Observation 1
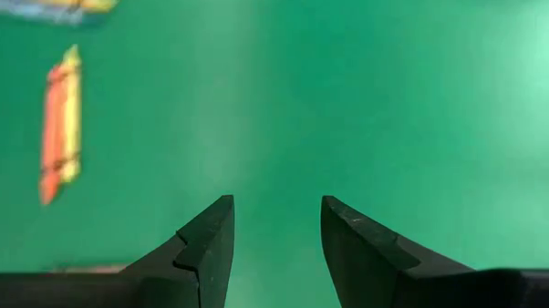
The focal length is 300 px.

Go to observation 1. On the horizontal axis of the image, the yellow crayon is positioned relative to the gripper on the left.
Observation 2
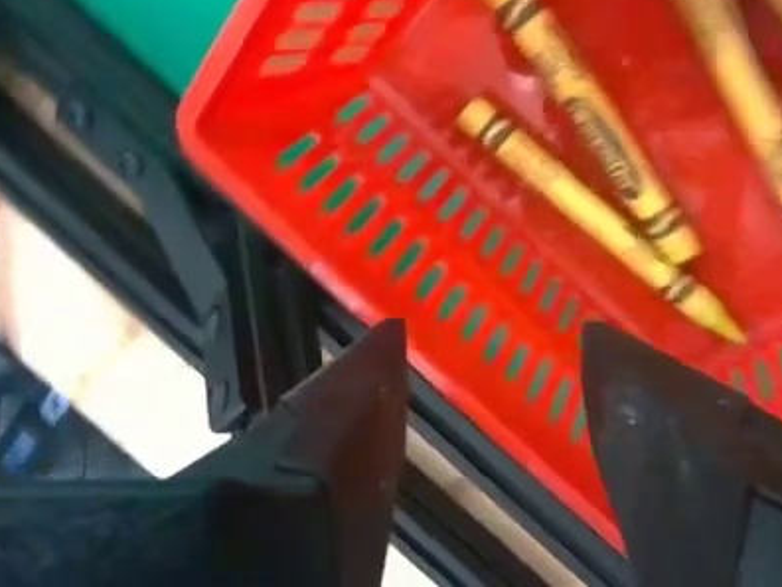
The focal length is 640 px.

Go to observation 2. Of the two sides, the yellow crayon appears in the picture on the right.
